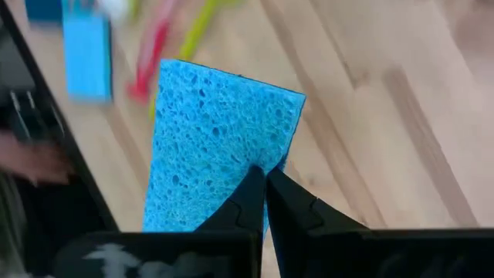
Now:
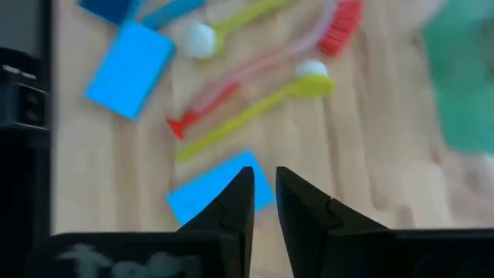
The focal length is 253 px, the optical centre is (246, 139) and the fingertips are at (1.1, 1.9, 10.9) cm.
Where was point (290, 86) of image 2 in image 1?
out of view
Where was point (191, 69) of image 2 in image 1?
[130, 33]
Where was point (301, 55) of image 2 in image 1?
out of view
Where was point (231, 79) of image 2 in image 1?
[159, 18]
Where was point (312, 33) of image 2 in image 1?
out of view
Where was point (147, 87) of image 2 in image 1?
[102, 66]
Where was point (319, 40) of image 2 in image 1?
out of view
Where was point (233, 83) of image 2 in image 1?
[163, 23]
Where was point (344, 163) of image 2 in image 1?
[304, 52]
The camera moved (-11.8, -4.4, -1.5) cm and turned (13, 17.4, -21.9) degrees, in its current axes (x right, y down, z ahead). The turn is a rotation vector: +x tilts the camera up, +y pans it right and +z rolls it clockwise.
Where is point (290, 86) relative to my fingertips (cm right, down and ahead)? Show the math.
Match in image 1: out of view, so can't triangulate
Estimated depth ≈ 28.1 cm
Right of the camera = (x − centre x) × depth / focal length = (290 − 246) × 28.1 / 253 = 4.9 cm
Down from the camera = (y − centre y) × depth / focal length = (86 − 139) × 28.1 / 253 = -5.9 cm
Offset = (right, down, depth) − fingertips = (4.9, -5.9, 28.1) − (1.1, 1.9, 10.9) = (3.8, -7.8, 17.2) cm
Between the fingers? no
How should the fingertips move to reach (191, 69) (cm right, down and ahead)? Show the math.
Match in image 1: (130, 33)
Lens distortion: small
Corrected for the turn = (130, 33) rotated by (-13, -17.4, 21.9) degrees = (83, 30)
Parallax in x = 83 − 191 = -108 px
Pixels from centre = 83 − 246 = -163 px
Depth = (focal length × move right − pixels from centre × move ahead) / parallax = (253 × (-11.8) − (-163) × (-1.5)) / (-108) = (-2985.4 − 244.5) / (-108) = -3229.9 / (-108) = 29.9 cm
Right of the camera = (x − centre x) × depth / focal length = (191 − 246) × 29.9 / 253 = -6.5 cm
Down from the camera = (y − centre y) × depth / focal length = (69 − 139) × 29.9 / 253 = -8.3 cm
Offset = (right, down, depth) − fingertips = (-6.5, -8.3, 29.9) − (1.1, 1.9, 10.9) = (-7.6, -10.2, 19.0) cm
Between the fingers? no
